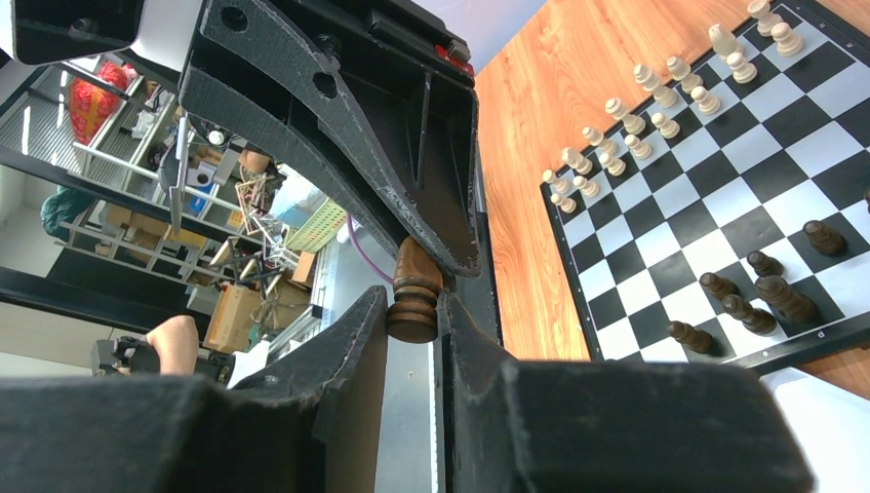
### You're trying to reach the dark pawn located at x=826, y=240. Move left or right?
Right, judging by the image.

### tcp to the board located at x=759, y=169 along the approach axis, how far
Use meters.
The board located at x=759, y=169 is 0.175 m ahead.

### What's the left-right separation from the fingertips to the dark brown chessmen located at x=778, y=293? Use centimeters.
For the dark brown chessmen located at x=778, y=293: 20.8 cm to the right.

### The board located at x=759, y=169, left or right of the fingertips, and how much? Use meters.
Estimate: 0.256 m to the right.

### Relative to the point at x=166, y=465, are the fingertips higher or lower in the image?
The fingertips are higher in the image.

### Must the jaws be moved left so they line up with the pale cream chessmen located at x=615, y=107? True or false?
false

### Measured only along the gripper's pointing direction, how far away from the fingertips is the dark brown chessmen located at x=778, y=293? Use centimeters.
Approx. 6.0 cm.

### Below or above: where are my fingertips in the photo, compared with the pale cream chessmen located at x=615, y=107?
In the photo, the fingertips are below the pale cream chessmen located at x=615, y=107.

